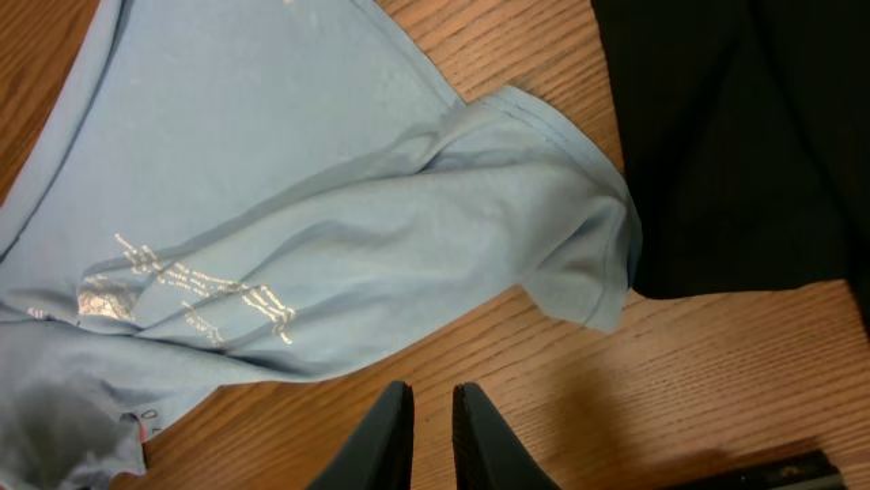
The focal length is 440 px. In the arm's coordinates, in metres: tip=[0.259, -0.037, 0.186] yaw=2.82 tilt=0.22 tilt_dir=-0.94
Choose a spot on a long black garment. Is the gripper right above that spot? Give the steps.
Long black garment: pixel (741, 72)
Where the gripper would land: (489, 207)
Gap right in the image: about 0.124 m
Gap up in the image: about 0.078 m
Image right, in the arm's axes = (cos(yaw), sin(yaw)) = (cos(2.82), sin(2.82)) = (-0.949, 0.316)
Image up, in the arm's axes = (-sin(yaw), cos(yaw)) = (-0.316, -0.949)
Move = gap right * image right + gap up * image up = 0.124 * (-0.949, 0.316) + 0.078 * (-0.316, -0.949) = (-0.142, -0.035) m
New position = tip + move = (0.259, -0.037) + (-0.142, -0.035) = (0.117, -0.072) m
Length of the move = sqrt((-0.142)^2 + (-0.035)^2) = 0.146 m
Lined up (within 0.02 m)? 0.146 >= 0.02, so no
